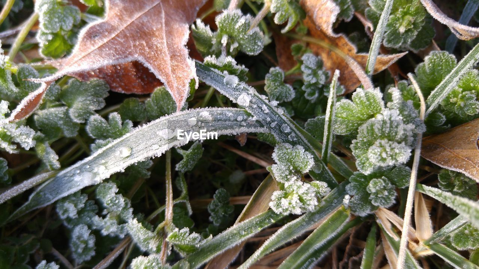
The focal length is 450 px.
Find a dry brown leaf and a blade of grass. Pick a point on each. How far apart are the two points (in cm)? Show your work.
Dry brown leaf: pixel (346, 58), depth ~ 14.0 cm
Blade of grass: pixel (135, 152), depth ~ 12.3 cm
Offset in the image plane ~ 6.8 cm
Depth offset = 14.0 - 12.3 = 1.7 cm
Distance = sqrt(offset in the image plane**2 + depth offset**2) = sqrt(6.8**2 + 1.7**2) = 7.0 cm
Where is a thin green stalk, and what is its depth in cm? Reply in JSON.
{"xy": [22, 36], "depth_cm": 14.3}
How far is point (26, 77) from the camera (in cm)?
13.3
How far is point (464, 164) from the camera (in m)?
0.121
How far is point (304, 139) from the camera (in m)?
0.127
